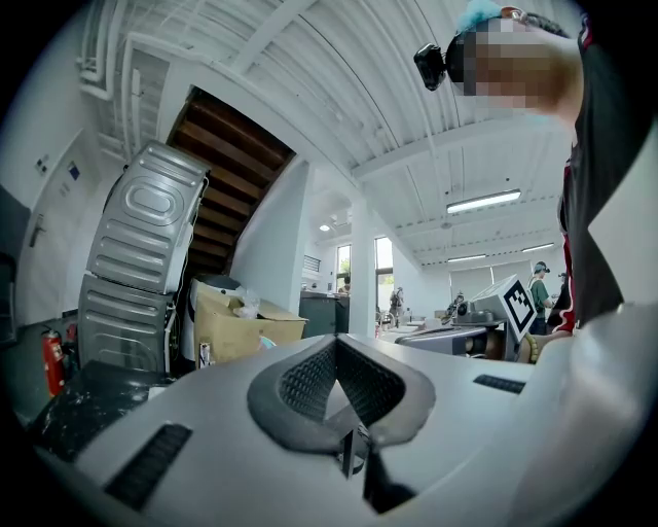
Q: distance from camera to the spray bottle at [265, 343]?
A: around 0.6m
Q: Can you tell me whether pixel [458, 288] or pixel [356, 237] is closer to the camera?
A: pixel [356, 237]
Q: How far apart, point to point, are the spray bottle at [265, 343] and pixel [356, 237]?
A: around 1.7m
